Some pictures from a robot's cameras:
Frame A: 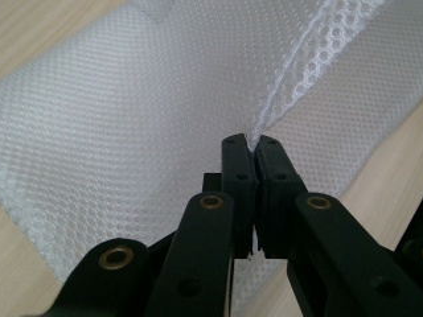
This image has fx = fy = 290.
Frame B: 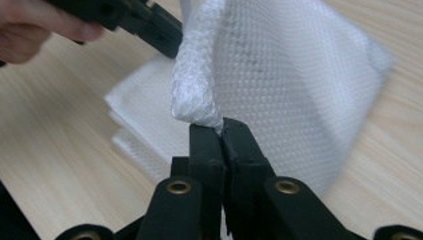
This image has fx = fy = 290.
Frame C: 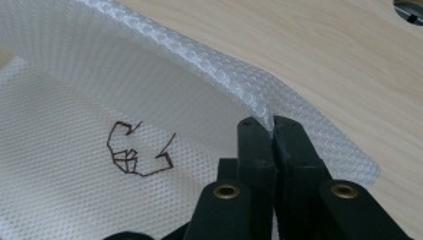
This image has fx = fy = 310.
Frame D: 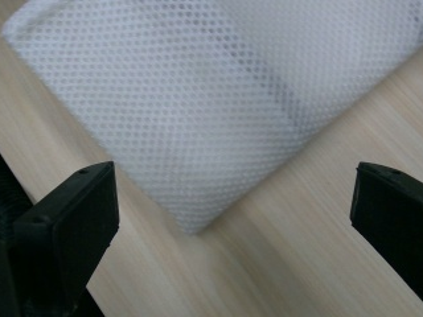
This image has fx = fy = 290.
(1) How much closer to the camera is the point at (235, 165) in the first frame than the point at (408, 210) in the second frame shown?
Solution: 112 mm.
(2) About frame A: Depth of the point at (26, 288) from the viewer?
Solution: Approx. 168 mm.
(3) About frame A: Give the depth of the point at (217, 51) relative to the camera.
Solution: Approx. 186 mm.
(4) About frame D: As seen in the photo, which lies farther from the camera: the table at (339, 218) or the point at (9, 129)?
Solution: The point at (9, 129).
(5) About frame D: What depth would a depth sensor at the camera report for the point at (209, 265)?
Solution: Approx. 162 mm.
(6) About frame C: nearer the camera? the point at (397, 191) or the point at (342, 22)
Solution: The point at (397, 191).
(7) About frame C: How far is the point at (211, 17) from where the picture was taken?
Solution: Approx. 314 mm.
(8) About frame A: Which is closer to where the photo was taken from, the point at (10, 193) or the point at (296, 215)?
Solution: The point at (296, 215).
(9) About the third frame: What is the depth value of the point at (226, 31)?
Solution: Approx. 306 mm.
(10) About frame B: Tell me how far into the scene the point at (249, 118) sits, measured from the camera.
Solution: Approx. 169 mm.
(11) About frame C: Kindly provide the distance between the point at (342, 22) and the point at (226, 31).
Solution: Approx. 116 mm.
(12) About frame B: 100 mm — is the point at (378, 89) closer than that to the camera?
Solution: Nope.
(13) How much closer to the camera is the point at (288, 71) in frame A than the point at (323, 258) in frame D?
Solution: 28 mm.
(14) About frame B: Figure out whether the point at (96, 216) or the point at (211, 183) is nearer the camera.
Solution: The point at (211, 183).
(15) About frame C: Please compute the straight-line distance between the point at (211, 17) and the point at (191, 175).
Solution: Approx. 161 mm.
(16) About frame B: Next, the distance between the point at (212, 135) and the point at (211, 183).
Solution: Approx. 21 mm.
